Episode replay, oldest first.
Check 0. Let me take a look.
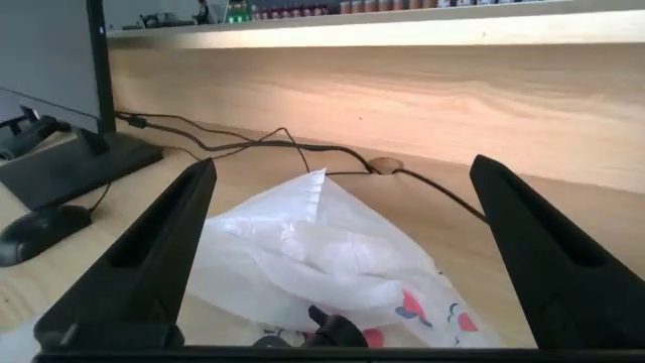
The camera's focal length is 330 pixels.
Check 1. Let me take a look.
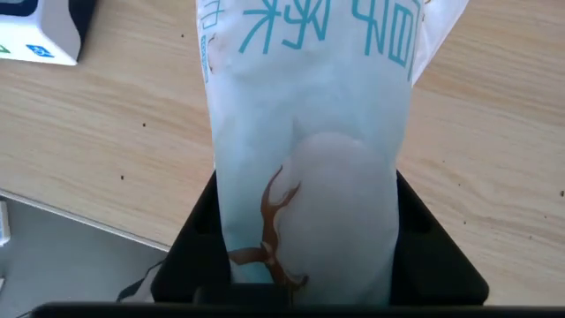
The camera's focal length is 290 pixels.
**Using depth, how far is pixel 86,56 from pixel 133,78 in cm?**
5.5 cm.

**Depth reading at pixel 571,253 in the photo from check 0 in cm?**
8.4 cm.

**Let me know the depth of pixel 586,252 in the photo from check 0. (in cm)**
8.1 cm.

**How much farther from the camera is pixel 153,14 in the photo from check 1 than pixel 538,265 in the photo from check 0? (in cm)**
19.3 cm.

